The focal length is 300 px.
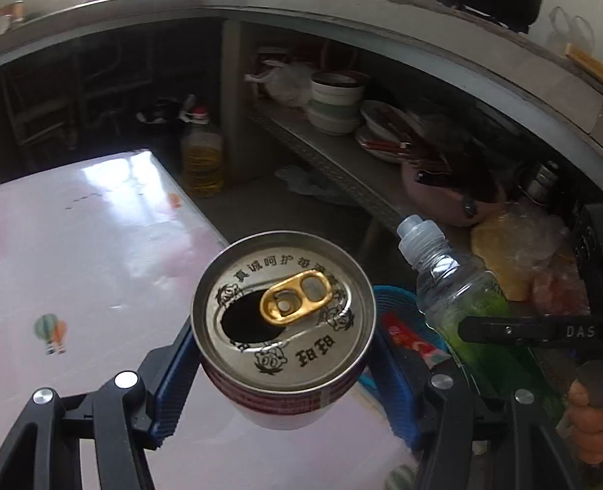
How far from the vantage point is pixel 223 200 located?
1123 mm

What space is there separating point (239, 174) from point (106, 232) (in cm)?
90.9

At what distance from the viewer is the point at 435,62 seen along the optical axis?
38.2 cm

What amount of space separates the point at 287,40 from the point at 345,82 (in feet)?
1.158

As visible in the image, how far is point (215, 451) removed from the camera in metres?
0.182

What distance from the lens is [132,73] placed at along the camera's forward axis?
40.88 inches

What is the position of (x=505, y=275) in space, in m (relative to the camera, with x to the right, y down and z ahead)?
(0.398, 0.058, 0.490)

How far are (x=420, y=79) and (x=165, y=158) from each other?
1015mm

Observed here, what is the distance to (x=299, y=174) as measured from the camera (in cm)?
124.7

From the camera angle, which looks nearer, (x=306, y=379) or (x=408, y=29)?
(x=306, y=379)

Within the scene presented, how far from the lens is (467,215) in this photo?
46.2 cm

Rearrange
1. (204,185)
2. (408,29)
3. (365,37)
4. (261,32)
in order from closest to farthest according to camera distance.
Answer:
(408,29)
(365,37)
(261,32)
(204,185)

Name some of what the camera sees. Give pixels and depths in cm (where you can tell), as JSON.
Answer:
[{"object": "opened red drink can", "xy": [285, 310], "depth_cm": 9.5}, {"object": "concrete counter", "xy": [329, 0], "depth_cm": 42.6}, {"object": "oil jug", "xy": [203, 153], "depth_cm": 102.0}, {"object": "pink balloon-print cloth", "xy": [34, 286], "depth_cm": 24.0}, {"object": "bottle", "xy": [457, 290]}]

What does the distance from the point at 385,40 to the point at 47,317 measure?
2.059 ft

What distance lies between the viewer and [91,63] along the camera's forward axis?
2.932ft

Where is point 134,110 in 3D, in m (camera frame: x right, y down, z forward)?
(-0.781, -0.641, 1.172)

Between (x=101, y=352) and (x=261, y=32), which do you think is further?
(x=261, y=32)

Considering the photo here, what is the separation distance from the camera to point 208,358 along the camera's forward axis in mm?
81
